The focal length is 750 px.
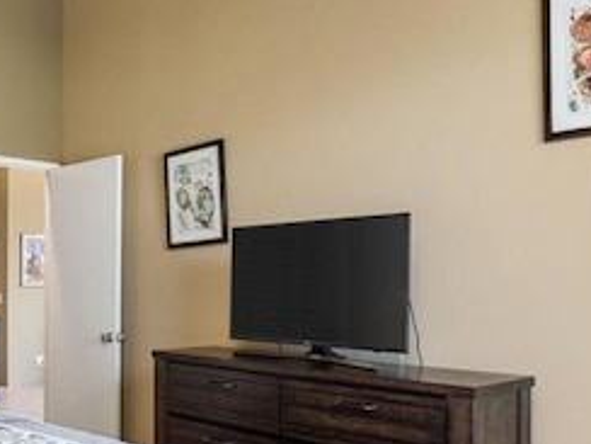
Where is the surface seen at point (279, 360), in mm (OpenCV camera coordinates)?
(-80, 605, 3294)

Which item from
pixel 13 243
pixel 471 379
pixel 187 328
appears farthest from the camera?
pixel 13 243

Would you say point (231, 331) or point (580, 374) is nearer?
point (580, 374)

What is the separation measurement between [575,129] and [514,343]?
2.67 feet

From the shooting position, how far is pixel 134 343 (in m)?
4.46

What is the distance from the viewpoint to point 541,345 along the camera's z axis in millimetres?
3067

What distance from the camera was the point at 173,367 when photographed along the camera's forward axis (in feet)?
11.6

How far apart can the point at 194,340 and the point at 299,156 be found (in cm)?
119

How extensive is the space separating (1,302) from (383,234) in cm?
626

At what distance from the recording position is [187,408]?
3.47 metres

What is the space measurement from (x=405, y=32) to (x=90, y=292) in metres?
2.27

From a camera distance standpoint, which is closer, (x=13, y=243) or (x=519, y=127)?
(x=519, y=127)

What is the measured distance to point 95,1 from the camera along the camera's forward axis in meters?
4.85

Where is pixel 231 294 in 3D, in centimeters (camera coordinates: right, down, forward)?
(-33, 37, 375)

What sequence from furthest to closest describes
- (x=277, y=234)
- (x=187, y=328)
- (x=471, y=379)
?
(x=187, y=328) → (x=277, y=234) → (x=471, y=379)

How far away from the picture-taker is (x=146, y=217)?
4.47 meters

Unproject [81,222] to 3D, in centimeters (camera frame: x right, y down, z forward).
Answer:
(-133, 0, 451)

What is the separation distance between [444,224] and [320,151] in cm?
73

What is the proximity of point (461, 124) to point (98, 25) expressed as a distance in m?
2.61

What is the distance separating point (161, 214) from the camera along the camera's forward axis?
4.39 m

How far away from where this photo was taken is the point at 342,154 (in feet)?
12.0

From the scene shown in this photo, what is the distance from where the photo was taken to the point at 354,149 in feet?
11.9

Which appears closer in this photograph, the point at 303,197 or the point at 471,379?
the point at 471,379
